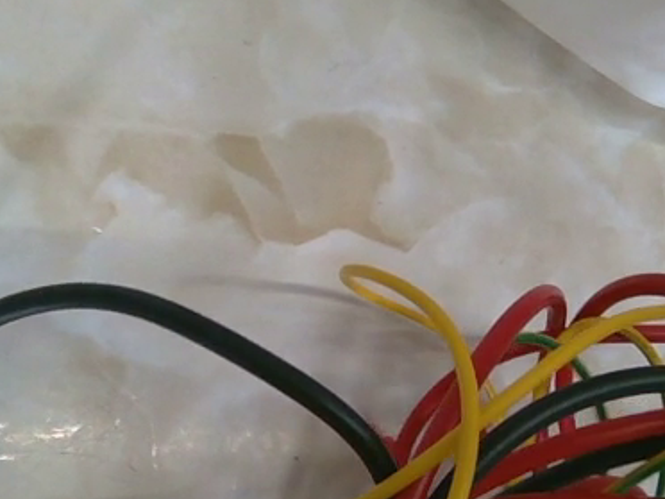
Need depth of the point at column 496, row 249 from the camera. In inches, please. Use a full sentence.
Measured from the camera, the point at column 496, row 249 is 6.4 in away.
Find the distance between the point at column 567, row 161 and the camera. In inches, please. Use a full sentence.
The estimated depth of the point at column 567, row 161 from the camera is 7.2 in.
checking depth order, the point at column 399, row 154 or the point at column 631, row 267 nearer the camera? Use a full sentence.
Of the point at column 399, row 154 and the point at column 631, row 267, the lower depth value goes to the point at column 399, row 154.
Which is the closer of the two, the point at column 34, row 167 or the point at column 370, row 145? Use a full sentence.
Of the point at column 34, row 167 and the point at column 370, row 145, the shallower in depth is the point at column 34, row 167.
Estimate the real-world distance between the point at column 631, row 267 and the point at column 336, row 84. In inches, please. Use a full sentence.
Taking depth into account, the point at column 631, row 267 and the point at column 336, row 84 are 3.8 in apart.
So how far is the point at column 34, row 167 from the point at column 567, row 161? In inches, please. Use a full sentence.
Taking depth into account, the point at column 34, row 167 and the point at column 567, row 161 are 5.1 in apart.
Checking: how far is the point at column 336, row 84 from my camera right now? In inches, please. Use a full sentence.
The point at column 336, row 84 lies at roughly 5.8 in from the camera.
